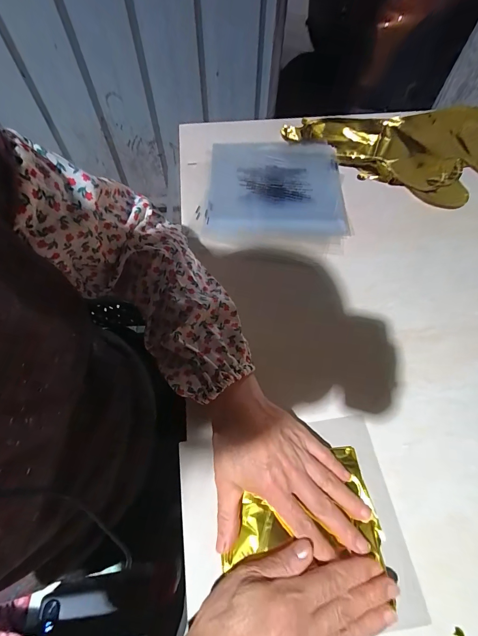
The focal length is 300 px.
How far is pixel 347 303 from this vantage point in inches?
14.90

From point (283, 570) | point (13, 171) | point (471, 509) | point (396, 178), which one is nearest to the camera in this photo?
point (13, 171)

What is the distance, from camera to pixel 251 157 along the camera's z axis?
0.505 meters

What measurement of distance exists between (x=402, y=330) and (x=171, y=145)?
3.863 ft

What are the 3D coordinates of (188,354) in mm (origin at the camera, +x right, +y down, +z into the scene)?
(-46, 34, 274)

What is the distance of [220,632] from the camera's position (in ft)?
0.662

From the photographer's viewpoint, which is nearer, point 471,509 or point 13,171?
point 13,171

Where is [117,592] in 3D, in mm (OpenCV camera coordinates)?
(-183, 413, 437)

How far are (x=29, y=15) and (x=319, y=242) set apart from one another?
3.572ft

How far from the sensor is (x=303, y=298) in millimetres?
440

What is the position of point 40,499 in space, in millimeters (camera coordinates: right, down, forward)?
(-161, 148, 237)

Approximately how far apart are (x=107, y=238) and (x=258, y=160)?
0.328m

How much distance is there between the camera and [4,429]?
209mm

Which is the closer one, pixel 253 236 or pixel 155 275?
pixel 155 275

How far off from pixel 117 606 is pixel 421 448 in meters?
0.477

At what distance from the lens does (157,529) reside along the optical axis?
455 mm

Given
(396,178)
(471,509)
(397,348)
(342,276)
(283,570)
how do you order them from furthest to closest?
1. (396,178)
2. (342,276)
3. (397,348)
4. (471,509)
5. (283,570)

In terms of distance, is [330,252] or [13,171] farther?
[330,252]

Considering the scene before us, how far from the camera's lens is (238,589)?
0.217m

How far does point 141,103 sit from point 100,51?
16.7 centimetres

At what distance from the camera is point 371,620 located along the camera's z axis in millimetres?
224

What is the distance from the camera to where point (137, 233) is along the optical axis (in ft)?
0.979

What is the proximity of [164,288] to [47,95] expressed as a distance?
114.5 cm
